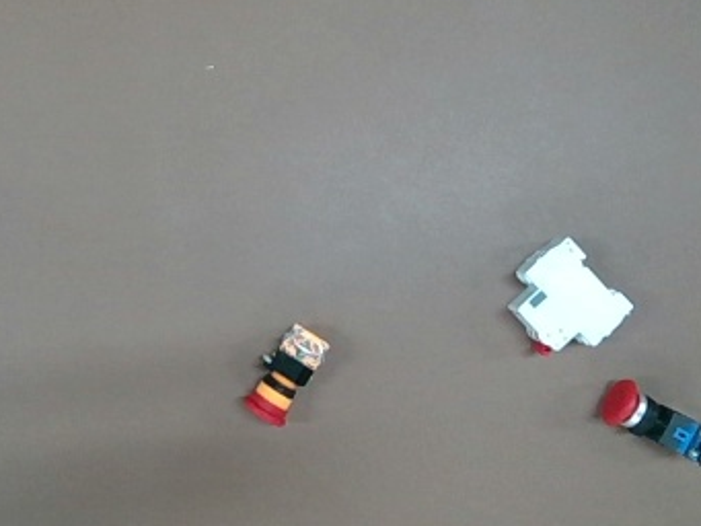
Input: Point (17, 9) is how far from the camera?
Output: 0.630 meters
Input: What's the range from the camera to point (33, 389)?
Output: 0.633 meters
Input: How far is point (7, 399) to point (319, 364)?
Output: 0.258 meters
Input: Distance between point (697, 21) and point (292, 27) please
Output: 0.320 meters
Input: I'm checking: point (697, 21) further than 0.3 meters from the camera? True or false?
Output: true
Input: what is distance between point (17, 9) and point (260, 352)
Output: 0.343 meters
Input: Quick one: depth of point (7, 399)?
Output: 0.632 meters
